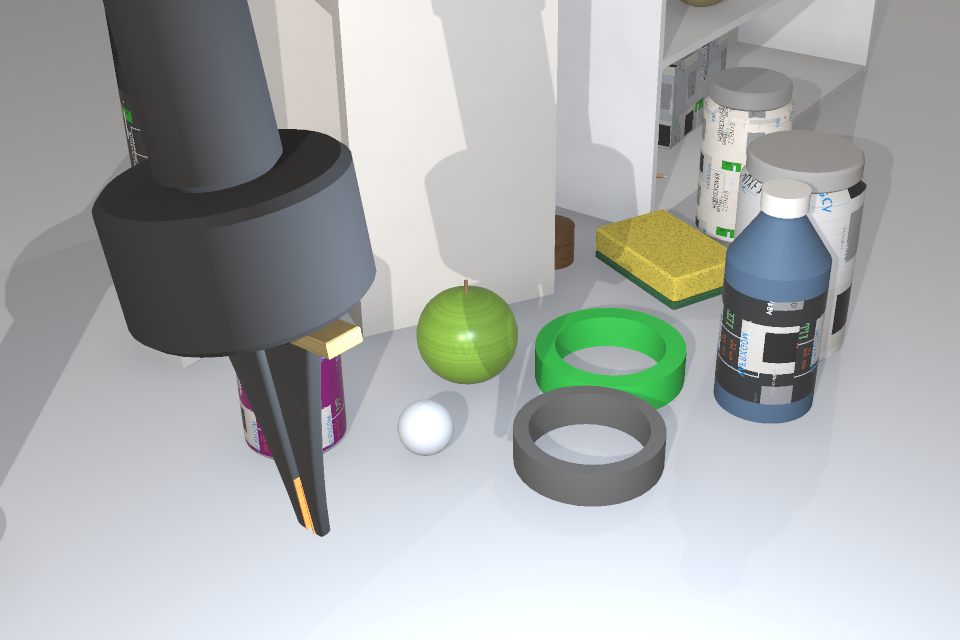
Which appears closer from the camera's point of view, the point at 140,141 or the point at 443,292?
the point at 443,292

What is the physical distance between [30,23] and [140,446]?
0.982 meters

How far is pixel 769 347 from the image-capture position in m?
0.798

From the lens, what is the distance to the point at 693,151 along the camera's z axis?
47.23 inches

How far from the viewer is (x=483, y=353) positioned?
838 mm

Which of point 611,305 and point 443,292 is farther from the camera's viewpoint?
point 611,305

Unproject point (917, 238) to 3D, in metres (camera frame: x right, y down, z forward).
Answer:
(0.363, -0.068, 1.051)

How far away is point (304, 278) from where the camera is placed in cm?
38.8

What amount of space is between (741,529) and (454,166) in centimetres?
32.7

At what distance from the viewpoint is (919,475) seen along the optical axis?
77.7 centimetres

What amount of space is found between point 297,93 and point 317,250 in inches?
30.30

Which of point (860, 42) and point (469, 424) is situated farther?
point (860, 42)

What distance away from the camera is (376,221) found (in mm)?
889

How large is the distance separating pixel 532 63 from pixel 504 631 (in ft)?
1.324

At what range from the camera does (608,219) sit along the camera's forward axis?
1.090 m

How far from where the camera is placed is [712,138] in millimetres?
1010

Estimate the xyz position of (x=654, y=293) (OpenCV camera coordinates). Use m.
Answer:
(0.134, -0.020, 0.970)

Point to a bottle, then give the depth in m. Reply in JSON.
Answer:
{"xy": [773, 310], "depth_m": 0.784}
